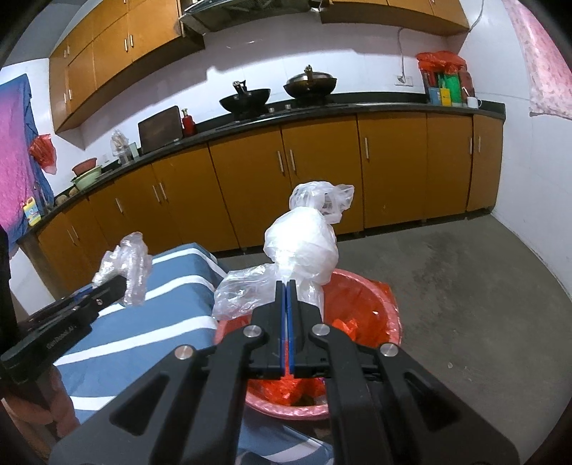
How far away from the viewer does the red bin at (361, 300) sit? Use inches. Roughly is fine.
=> That's 14 inches.
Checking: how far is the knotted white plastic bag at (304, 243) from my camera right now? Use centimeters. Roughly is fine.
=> Close to 14 centimeters.
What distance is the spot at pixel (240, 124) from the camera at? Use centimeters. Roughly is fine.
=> Looks like 101 centimeters.
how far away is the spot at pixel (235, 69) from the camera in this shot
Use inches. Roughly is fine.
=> The camera is 49 inches from the spot at pixel (235, 69).
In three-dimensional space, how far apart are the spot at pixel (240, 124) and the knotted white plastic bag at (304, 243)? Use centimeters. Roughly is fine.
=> About 107 centimeters, straight-line.
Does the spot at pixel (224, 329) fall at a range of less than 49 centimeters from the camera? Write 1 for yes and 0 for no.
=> 1
